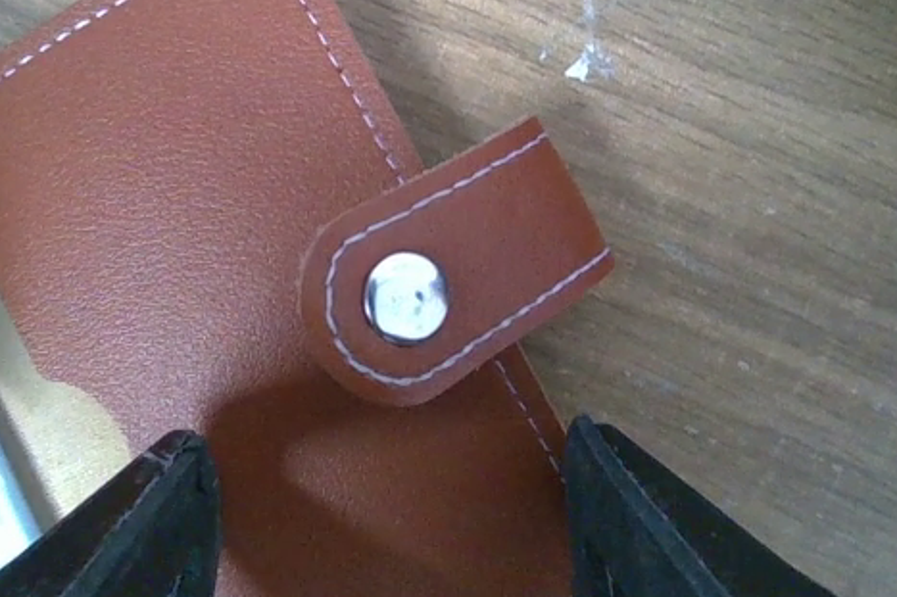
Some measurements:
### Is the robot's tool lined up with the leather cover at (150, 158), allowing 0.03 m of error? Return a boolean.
false

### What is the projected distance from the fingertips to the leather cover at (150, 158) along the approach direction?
1.8 cm ahead.

